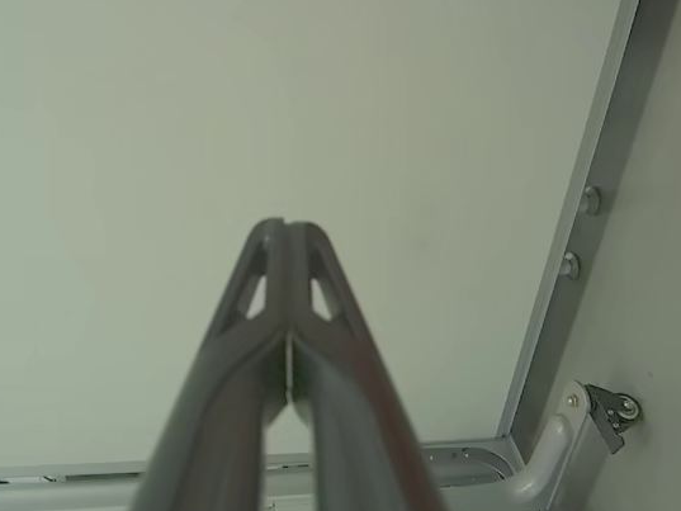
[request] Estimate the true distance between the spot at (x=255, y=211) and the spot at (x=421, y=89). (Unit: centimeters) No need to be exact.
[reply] 23 cm
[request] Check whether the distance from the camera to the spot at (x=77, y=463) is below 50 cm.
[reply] No
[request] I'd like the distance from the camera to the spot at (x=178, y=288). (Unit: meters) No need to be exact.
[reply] 0.76 m
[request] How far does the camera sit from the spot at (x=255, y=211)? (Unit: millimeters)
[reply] 717 mm
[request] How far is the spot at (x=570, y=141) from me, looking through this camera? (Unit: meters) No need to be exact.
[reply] 0.74 m
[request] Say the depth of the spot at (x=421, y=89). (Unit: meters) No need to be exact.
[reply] 0.67 m
